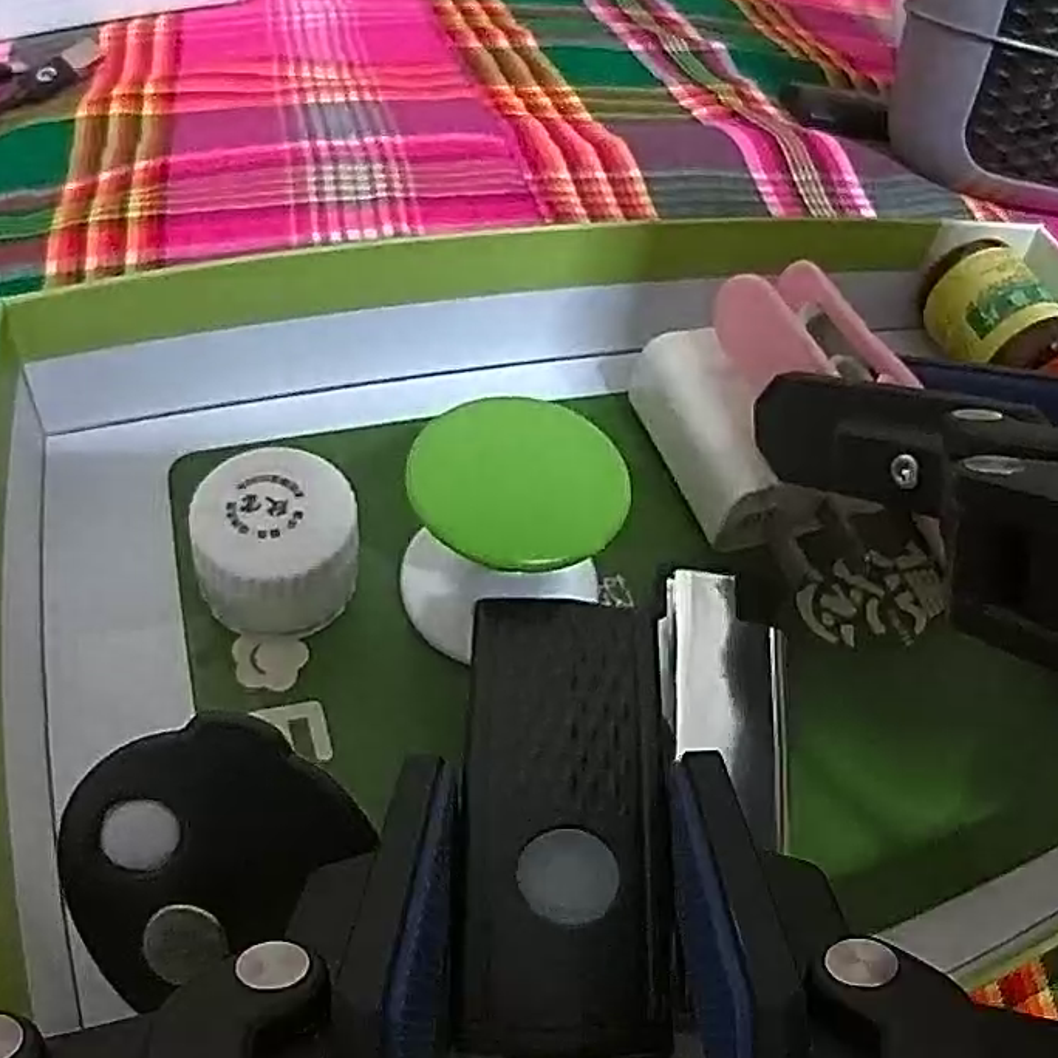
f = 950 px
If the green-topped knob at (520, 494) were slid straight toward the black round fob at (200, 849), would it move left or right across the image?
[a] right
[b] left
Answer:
b
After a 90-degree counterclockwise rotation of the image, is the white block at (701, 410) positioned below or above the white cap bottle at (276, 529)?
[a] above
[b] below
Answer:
a
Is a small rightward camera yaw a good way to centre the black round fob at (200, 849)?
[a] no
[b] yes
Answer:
a
